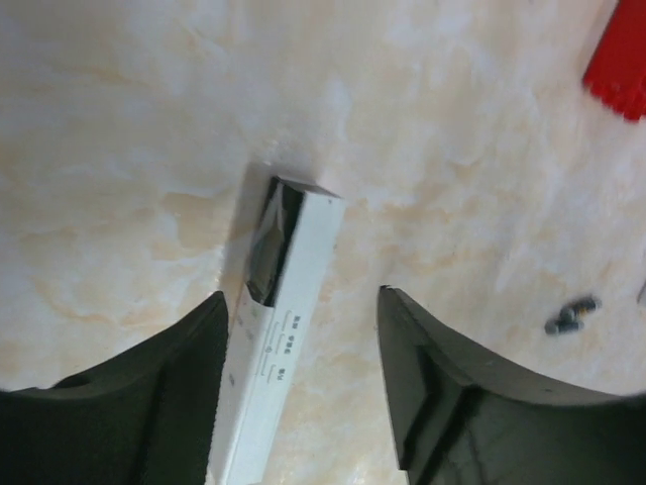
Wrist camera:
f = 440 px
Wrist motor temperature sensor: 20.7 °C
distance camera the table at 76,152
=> The table at 76,152 has a depth from the camera of 15.2 cm.
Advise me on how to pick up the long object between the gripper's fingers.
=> Grip it gently by its long sides.
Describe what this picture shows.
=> A gripper's two dark fingers reach toward a long white object with a dark end on a beige marbled surface, with a red object and small dark items off to the right.
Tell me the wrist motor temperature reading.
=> The wrist motor temperature is 20.7 °C.
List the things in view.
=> Gripper fingers, long white object with a dark end, red object, small dark items, marbled surface
